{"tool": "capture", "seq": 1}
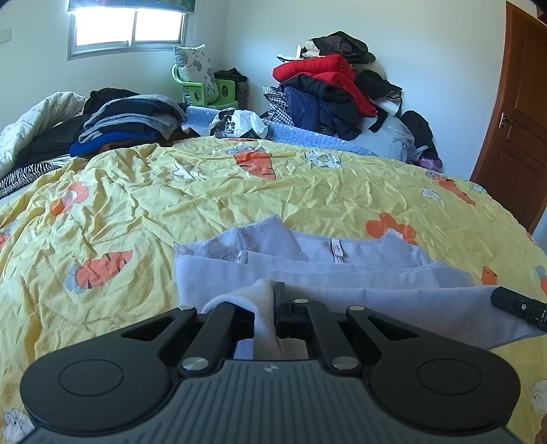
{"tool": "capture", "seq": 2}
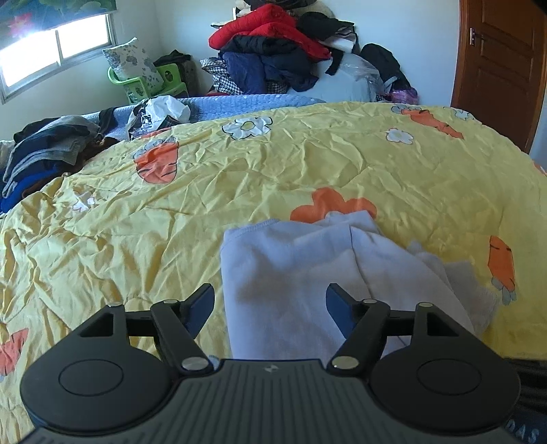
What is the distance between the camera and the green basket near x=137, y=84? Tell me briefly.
The depth is 144.0cm.

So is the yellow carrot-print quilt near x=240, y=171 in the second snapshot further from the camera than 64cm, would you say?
No

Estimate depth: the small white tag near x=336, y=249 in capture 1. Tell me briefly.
Roughly 33.0cm from the viewpoint.

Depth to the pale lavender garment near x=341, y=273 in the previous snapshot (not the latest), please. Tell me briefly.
It's roughly 29.4cm from the lens.

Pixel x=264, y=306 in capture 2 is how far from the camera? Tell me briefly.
17.3cm.

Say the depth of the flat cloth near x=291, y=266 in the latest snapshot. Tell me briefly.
Somewhere near 19.6cm.

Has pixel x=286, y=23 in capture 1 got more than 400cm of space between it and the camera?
No

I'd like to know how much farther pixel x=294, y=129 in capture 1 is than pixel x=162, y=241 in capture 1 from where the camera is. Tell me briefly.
Depth difference is 47.6cm.

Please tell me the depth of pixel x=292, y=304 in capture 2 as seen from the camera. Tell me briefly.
Pixel x=292, y=304 in capture 2 sits about 17.3cm away.

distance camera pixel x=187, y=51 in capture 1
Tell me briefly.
Approximately 159.2cm.

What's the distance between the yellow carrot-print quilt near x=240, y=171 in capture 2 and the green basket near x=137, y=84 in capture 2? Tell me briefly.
They're about 170.1cm apart.

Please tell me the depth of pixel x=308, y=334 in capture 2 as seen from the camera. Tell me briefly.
About 15.6cm from the camera.

